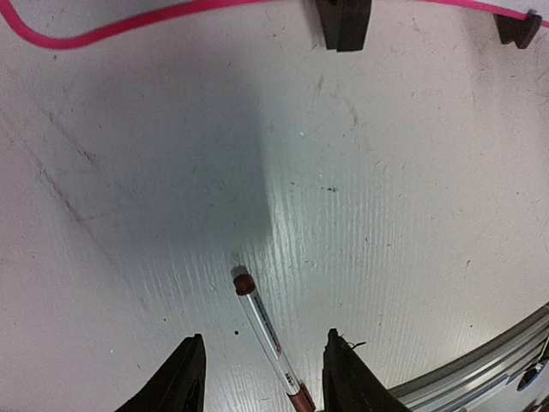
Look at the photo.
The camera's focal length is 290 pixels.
[INFO] the marker at <258, 318> lateral position vs fingertips: 6 mm to the left.
[INFO] gripper advance to level with the marker at <258, 318>: 54 mm.
